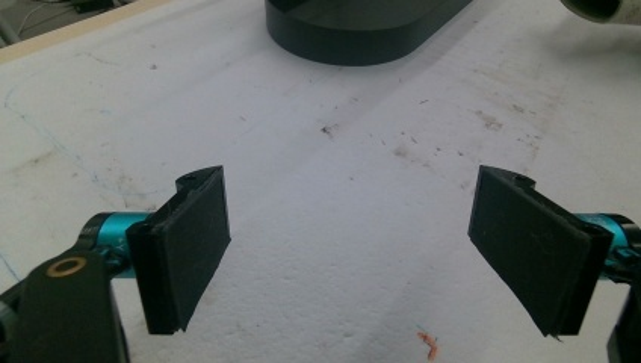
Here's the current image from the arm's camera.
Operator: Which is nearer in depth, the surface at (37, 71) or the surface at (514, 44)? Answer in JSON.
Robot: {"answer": "surface at (37, 71)"}
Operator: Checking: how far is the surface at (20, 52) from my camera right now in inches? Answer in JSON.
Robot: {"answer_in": 10.8}
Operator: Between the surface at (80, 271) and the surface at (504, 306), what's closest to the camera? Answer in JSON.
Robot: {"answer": "surface at (80, 271)"}
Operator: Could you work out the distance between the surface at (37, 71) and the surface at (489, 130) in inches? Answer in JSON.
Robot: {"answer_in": 13.6}
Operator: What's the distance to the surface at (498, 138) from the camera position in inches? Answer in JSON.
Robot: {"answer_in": 8.7}
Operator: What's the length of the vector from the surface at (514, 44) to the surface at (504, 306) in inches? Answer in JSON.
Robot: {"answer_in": 10.4}
